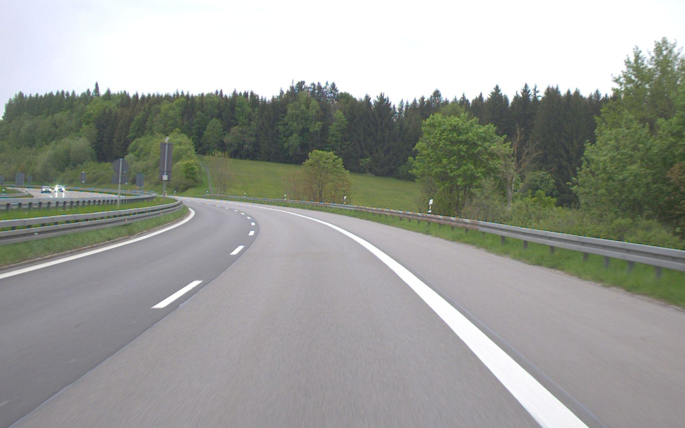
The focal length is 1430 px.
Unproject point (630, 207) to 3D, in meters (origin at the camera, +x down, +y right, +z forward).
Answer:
(-0.22, 9.66, 47.89)

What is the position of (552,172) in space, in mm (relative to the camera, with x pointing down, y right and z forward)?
(-2293, 11680, 79659)

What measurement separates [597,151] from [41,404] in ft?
132

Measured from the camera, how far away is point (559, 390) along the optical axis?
11.4 m

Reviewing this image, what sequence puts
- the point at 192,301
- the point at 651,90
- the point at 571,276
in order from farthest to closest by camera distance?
the point at 651,90
the point at 571,276
the point at 192,301

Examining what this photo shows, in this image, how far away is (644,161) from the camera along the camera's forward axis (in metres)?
48.5

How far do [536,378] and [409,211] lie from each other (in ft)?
201

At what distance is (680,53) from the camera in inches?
2215

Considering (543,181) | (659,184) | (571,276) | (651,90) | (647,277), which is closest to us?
(647,277)

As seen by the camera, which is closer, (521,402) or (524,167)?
(521,402)

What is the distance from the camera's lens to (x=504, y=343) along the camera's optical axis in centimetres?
1488

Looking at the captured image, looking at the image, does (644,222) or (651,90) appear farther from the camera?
(651,90)

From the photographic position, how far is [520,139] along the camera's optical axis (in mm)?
79226

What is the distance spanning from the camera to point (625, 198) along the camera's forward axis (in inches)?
1883

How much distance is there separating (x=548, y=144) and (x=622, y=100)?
2428 centimetres

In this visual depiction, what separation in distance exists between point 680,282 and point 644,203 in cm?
2614

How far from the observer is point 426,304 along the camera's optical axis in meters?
20.3

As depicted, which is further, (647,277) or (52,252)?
(52,252)

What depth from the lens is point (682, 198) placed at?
4804 centimetres

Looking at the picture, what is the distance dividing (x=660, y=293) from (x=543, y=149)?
57.5 m

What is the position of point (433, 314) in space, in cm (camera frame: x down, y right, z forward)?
(130, 119, 1866)

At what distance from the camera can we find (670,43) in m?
56.3

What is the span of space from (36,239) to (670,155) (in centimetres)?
2306
